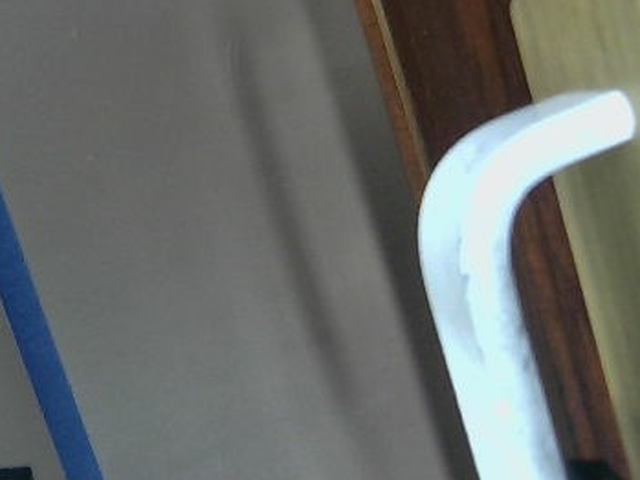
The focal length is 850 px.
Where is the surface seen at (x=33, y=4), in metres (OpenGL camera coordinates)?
(-0.082, 0.068, -0.235)

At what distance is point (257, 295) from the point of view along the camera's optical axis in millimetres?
274

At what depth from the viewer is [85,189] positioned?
24.7 cm

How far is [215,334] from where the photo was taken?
269 mm

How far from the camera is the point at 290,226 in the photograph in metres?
0.276

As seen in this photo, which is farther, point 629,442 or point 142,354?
point 142,354

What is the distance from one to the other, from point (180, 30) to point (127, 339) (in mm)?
96

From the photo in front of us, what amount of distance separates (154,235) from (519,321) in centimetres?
14.6

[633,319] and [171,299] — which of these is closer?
[633,319]

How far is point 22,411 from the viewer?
9.72 inches

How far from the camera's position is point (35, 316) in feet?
0.805

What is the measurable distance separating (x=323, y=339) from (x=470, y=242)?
6.14 inches

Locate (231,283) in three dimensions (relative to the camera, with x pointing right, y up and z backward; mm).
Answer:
(-28, -14, -270)

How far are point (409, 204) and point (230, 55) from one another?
0.080 meters

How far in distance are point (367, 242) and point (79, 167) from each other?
0.099 m

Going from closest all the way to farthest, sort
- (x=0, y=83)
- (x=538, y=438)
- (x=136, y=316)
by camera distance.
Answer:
1. (x=538, y=438)
2. (x=0, y=83)
3. (x=136, y=316)

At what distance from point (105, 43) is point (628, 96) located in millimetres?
155

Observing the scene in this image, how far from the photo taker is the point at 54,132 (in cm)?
24.2

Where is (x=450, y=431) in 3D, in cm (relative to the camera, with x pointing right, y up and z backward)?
(4.5, -6.6, -30.9)

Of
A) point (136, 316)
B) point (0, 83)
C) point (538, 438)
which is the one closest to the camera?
point (538, 438)

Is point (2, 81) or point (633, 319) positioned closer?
point (633, 319)

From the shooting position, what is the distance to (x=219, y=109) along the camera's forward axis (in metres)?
0.262

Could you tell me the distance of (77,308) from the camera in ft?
0.821
